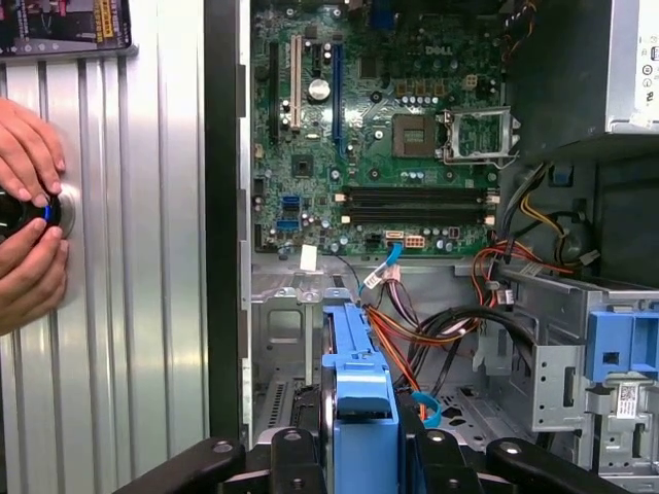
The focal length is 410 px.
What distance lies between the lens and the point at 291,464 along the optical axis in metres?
0.092

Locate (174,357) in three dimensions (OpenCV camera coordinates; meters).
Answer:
(-0.168, 0.115, 0.440)

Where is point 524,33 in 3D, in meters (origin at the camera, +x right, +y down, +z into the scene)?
(0.179, -0.200, 0.369)

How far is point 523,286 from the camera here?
36.2cm

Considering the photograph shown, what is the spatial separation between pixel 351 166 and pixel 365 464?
32.5 centimetres

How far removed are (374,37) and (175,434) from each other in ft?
1.538

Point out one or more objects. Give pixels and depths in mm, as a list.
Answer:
- black knob (21,211): 373 mm
- disk (360,386): 126 mm

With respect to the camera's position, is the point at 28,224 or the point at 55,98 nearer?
the point at 28,224

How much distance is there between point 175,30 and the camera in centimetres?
41.1

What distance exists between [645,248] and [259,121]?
1.220 feet

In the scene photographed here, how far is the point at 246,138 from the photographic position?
0.256 meters

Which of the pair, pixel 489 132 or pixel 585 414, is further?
pixel 489 132

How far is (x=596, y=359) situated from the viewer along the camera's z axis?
0.269m

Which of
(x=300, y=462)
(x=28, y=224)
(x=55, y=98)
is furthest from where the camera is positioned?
(x=55, y=98)

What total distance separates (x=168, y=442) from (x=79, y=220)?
259 mm

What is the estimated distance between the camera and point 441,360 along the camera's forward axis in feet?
1.442

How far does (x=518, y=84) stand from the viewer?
0.385 m

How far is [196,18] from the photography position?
41.0 centimetres
